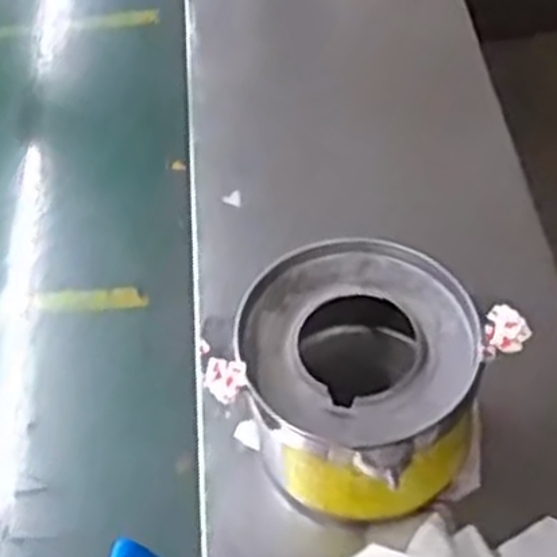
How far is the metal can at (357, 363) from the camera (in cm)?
59.9
